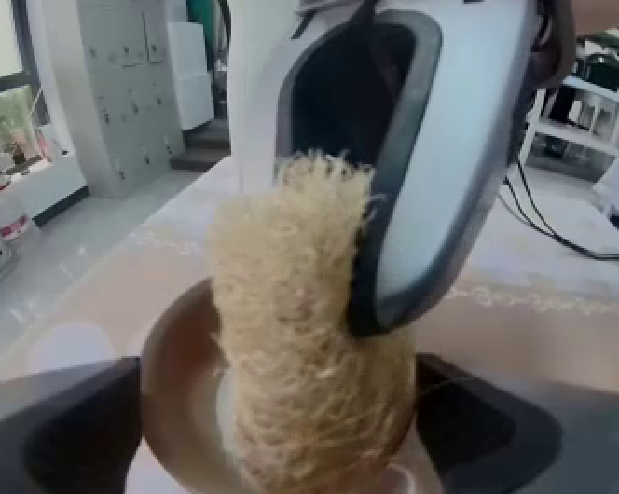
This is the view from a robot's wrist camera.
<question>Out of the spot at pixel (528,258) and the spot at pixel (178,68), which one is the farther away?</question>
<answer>the spot at pixel (178,68)</answer>
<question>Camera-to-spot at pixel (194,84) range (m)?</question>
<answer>approximately 2.32 metres</answer>
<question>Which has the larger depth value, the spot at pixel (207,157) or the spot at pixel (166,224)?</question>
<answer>the spot at pixel (207,157)</answer>
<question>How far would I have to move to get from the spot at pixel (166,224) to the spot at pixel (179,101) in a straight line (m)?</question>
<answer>approximately 2.55 metres</answer>
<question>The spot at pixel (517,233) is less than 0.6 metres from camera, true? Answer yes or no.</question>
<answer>yes</answer>
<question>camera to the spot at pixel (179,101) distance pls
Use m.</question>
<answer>approximately 2.20 metres</answer>
